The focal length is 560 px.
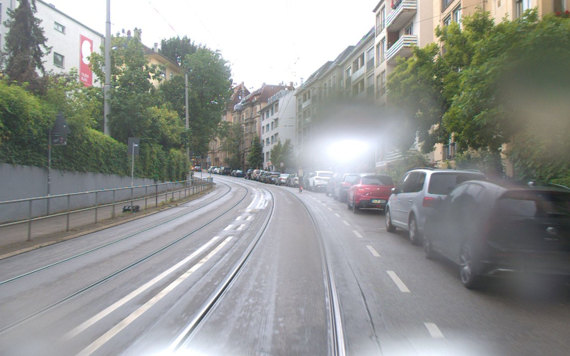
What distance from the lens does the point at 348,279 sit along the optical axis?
26.0 feet

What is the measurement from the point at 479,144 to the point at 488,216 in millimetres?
17897

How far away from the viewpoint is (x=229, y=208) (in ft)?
78.9

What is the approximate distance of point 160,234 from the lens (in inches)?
569

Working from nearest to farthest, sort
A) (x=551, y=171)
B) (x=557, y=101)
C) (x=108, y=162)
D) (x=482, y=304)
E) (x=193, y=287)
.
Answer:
1. (x=482, y=304)
2. (x=193, y=287)
3. (x=557, y=101)
4. (x=551, y=171)
5. (x=108, y=162)

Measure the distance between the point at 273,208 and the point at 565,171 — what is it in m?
12.3

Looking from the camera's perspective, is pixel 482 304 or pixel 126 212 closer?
pixel 482 304

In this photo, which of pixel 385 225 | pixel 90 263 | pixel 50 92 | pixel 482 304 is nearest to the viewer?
pixel 482 304

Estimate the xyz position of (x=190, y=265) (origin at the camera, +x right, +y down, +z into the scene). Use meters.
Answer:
(-1.55, 1.37, 9.24)

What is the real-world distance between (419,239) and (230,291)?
612 centimetres

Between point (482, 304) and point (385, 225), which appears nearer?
point (482, 304)

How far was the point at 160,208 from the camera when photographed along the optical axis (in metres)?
22.8

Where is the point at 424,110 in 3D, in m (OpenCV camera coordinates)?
(5.35, -2.47, 21.28)

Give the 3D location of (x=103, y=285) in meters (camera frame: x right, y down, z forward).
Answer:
(-2.50, 1.41, 7.79)

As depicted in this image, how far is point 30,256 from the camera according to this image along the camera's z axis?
10588mm

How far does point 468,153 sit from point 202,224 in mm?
15950

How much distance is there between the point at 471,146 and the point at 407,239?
488 inches

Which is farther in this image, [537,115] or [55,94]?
[55,94]

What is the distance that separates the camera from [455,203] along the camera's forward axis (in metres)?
9.45

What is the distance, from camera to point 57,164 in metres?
19.4

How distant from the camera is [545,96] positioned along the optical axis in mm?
13765

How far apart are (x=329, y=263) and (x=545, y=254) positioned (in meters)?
3.45

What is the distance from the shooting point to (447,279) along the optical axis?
8217 millimetres
